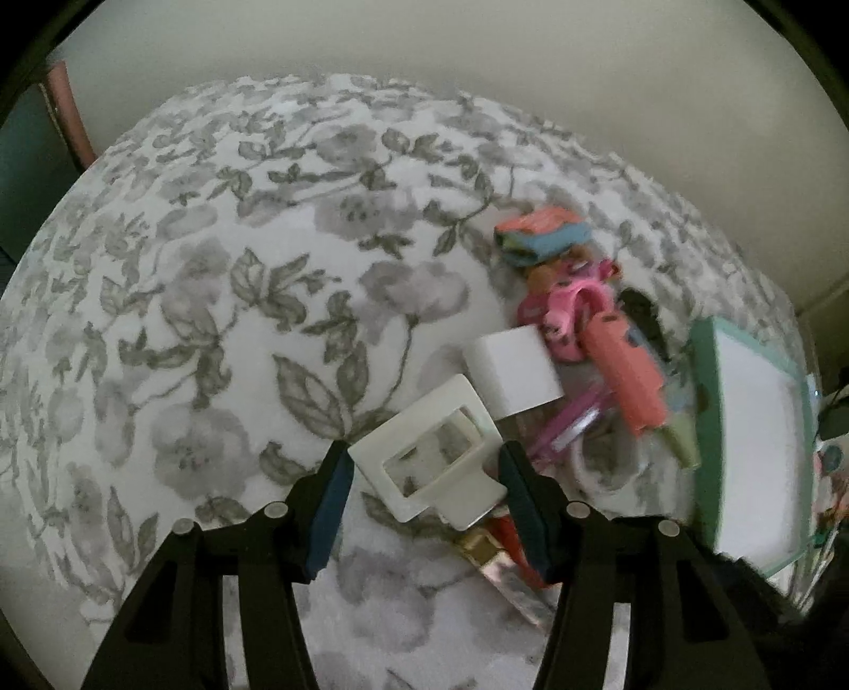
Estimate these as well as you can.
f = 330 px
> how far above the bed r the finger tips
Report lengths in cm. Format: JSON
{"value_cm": 3.7}
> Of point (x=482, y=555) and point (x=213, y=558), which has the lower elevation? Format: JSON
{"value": "point (x=482, y=555)"}
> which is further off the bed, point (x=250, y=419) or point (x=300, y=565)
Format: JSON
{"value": "point (x=300, y=565)"}
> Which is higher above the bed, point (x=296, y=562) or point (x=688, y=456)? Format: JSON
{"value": "point (x=296, y=562)"}
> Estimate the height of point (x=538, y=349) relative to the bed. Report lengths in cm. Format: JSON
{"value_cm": 2.4}
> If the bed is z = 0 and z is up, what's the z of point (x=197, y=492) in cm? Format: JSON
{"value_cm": 0.0}
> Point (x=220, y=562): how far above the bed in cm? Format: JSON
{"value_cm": 9.1}
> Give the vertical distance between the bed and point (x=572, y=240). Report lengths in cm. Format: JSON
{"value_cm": 2.2}
